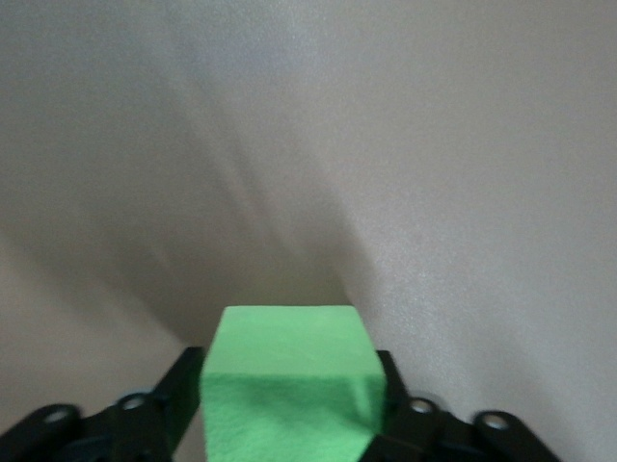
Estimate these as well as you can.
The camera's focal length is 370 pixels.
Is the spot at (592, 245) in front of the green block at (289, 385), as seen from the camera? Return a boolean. false
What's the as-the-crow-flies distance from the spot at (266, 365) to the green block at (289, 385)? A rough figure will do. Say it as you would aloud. one centimetre
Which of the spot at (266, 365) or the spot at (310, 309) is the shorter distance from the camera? the spot at (266, 365)
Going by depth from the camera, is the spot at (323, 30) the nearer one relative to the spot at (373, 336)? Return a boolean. true
